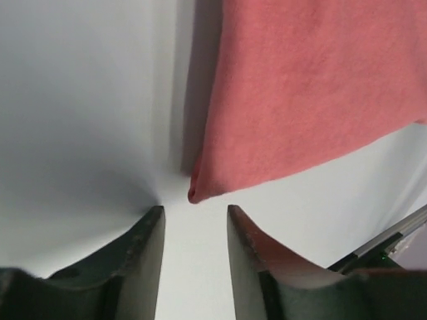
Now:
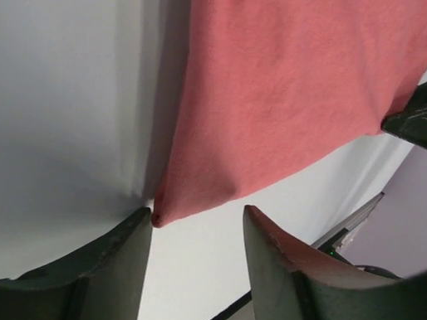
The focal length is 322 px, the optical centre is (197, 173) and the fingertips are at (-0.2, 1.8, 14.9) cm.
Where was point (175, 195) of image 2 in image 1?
[211, 168]
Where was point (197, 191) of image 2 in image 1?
[233, 166]
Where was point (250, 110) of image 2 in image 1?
[287, 82]
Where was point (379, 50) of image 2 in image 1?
out of view
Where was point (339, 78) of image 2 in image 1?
[386, 53]
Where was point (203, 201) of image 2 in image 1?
[240, 177]
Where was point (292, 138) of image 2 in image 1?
[333, 117]
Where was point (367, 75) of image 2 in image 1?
[419, 52]
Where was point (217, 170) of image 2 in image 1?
[253, 145]
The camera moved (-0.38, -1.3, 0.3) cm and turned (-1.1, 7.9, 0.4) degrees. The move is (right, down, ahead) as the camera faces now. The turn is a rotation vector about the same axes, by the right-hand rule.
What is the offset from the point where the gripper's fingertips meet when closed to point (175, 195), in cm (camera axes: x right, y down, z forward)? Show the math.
In image 1: (211, 168)
Lens distortion: small
Corrected for the turn = (211, 168) rotated by (1.1, -7.9, -0.4) degrees = (166, 162)
Parallax in y = 162 - 195 = -33 px
Pixels from centre = 162 - 173 = -11 px
Depth = (focal length * move down - pixels from centre * move ahead) / parallax = (322 * (-1.3) - (-11) * 0.3) / (-33) = (-418.6 - (-3.3)) / (-33) = -415.3 / (-33) = 12.6 cm
Right of the camera = (x - centre x) * depth / focal length = (175 - 197) * 12.6 / 322 = -0.9 cm
Down from the camera = (y - centre y) * depth / focal length = (195 - 173) * 12.6 / 322 = 0.9 cm
Offset = (right, down, depth) - fingertips = (-0.9, 0.9, 12.6) - (-0.2, 1.8, 14.9) = (-0.7, -0.9, -2.3) cm
Between the fingers? no
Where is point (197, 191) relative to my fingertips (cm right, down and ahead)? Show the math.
In image 1: (233, 166)
Lens distortion: small
Corrected for the turn = (233, 166) rotated by (1.1, -7.9, -0.4) degrees = (188, 160)
Parallax in y = 160 - 191 = -31 px
Pixels from centre = 160 - 173 = -13 px
Depth = (focal length * move down - pixels from centre * move ahead) / parallax = (322 * (-1.3) - (-13) * 0.3) / (-31) = (-418.6 - (-3.9)) / (-31) = -414.7 / (-31) = 13.4 cm
Right of the camera = (x - centre x) * depth / focal length = (197 - 197) * 13.4 / 322 = 0.0 cm
Down from the camera = (y - centre y) * depth / focal length = (191 - 173) * 13.4 / 322 = 0.7 cm
Offset = (right, down, depth) - fingertips = (0.0, 0.7, 13.4) - (-0.2, 1.8, 14.9) = (0.2, -1.1, -1.5) cm
Between the fingers? no
